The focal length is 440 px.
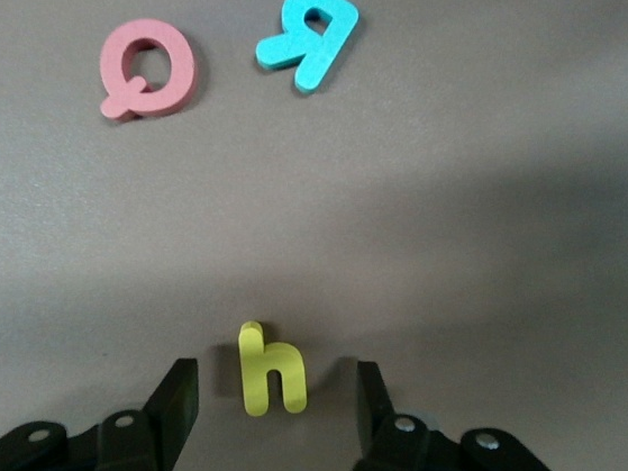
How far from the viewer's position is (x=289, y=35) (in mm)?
151

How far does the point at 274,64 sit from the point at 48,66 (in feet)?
0.27

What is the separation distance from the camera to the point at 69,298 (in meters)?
0.16

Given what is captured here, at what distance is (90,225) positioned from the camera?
158 mm

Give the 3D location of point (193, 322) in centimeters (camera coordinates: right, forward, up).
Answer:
(-4.5, 16.4, -3.3)

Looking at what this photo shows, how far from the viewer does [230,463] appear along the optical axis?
16.9cm

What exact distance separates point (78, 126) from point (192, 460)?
0.13 metres

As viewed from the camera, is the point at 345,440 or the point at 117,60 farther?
the point at 345,440

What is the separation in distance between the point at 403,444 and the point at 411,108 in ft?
0.38

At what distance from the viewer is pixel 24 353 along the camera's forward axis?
0.16 meters

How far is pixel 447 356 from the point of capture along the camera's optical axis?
0.17 metres

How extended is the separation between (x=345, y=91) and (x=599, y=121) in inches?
3.92

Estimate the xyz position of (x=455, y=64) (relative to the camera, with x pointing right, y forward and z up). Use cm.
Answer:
(5.3, 16.4, 6.4)

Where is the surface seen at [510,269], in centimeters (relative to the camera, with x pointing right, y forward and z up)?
(7.6, 17.1, -1.3)

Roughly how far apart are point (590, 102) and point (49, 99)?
20.3 centimetres

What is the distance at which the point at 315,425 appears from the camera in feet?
0.56

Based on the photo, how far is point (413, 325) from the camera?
170 millimetres

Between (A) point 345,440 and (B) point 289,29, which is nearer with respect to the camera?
(B) point 289,29

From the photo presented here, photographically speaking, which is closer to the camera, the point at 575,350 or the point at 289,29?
the point at 289,29

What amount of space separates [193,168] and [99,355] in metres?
0.08

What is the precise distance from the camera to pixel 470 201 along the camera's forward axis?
0.17m
